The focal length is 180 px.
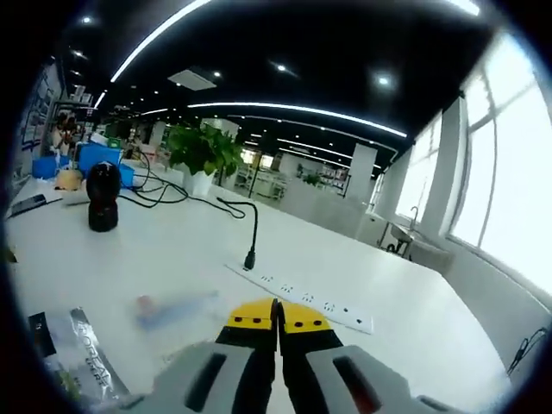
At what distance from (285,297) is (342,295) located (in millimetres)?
123

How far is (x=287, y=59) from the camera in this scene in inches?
85.78

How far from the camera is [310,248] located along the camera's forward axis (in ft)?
1.70

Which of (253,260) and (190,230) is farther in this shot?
(190,230)

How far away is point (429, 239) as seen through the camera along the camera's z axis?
1553 mm

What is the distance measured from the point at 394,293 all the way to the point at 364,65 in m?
2.86

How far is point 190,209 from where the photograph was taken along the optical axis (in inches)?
20.82

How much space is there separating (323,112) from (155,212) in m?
3.96

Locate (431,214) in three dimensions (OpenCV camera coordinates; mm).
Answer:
(1762, 22, 1689)

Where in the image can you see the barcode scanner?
[103, 197]

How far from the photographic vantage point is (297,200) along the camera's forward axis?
1018mm

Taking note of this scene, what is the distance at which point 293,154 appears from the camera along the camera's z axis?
4.85 m

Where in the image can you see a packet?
(78, 358)

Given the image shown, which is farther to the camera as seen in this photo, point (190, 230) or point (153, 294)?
point (190, 230)

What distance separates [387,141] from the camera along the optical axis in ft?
13.11

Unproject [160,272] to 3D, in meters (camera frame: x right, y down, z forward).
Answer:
(-0.197, 0.096, 0.227)

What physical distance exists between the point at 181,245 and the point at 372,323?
393mm

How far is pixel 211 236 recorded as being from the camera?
1.340 ft

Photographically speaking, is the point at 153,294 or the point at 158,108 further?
the point at 158,108
